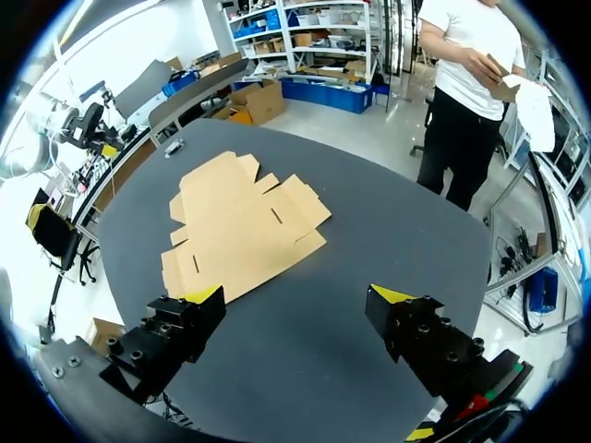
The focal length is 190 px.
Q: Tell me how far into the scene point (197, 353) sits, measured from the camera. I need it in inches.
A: 2.6 inches
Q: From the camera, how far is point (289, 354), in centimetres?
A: 24.8 centimetres
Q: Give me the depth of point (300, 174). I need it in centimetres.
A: 43.4 centimetres
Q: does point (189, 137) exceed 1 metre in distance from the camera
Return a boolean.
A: false
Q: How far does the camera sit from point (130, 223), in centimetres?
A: 44.9 centimetres
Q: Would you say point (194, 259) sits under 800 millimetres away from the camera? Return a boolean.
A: true
